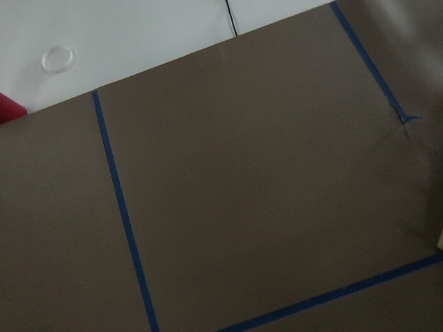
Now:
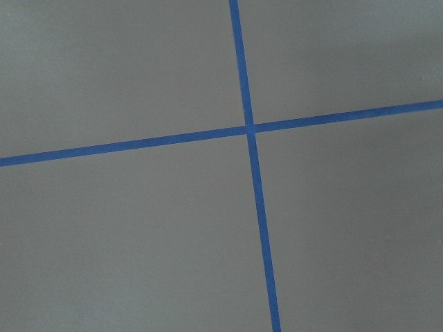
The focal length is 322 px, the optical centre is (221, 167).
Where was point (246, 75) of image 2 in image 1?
[154, 300]
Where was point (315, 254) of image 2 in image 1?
out of view
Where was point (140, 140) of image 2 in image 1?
out of view
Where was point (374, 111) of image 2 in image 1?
[277, 311]
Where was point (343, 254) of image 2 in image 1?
out of view
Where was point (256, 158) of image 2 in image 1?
out of view
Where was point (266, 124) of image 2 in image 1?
out of view
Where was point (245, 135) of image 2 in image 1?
out of view
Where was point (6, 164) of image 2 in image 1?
out of view
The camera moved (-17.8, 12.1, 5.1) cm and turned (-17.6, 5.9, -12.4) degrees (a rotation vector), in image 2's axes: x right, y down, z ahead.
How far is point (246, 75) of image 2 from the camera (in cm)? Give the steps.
Match in image 1: (154, 300)
Lens distortion: small
With the camera's turn undone = (154, 300) rotated by (17.6, -5.9, 12.4) degrees = (108, 177)
Disparity in x = 108 - 246 = -138 px
Pixels from centre = 108 - 221 = -113 px
Depth = (focal length × move right - pixels from centre × move ahead) / disparity = (322 × (-17.8) - (-113) × 5.1) / (-138) = (-5731.6 - (-576.3)) / (-138) = -5155.3 / (-138) = 37.4 cm
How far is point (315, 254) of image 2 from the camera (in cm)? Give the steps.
Match in image 1: out of view, so can't triangulate
Depth ≈ 38.1 cm
